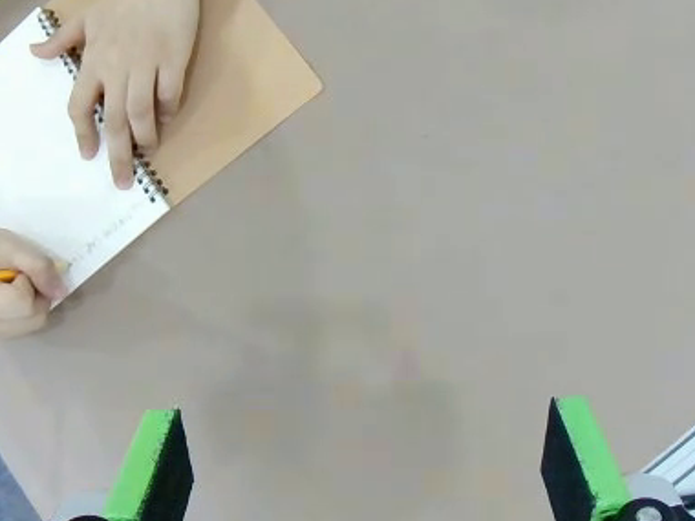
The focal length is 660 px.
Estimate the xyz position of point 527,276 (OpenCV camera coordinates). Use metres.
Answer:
(0.119, 0.012, 0.427)

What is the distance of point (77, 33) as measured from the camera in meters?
0.45

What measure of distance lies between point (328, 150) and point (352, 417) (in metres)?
0.18

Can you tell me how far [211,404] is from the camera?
0.46 metres

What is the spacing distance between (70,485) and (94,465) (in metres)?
0.03

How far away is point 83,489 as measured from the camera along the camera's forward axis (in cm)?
47.2

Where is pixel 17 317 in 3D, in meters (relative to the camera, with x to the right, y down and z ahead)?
(-0.236, 0.044, 0.435)

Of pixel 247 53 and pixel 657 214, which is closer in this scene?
pixel 657 214

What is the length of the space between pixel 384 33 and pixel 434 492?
0.32m

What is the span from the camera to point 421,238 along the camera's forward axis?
1.430 ft

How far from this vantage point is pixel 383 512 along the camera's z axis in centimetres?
44.2

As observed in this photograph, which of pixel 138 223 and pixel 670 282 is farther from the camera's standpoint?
pixel 138 223

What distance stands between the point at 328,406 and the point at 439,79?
23.5 cm

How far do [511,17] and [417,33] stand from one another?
0.07 meters

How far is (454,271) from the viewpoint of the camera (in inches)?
17.06

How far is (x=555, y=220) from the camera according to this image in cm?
42.4

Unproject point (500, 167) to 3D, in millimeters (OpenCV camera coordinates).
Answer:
(101, -61, 428)

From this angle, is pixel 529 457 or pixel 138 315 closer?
pixel 529 457

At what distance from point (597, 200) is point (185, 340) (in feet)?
0.98

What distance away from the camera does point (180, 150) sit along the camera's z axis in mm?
457

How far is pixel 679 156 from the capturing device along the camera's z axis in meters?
0.41
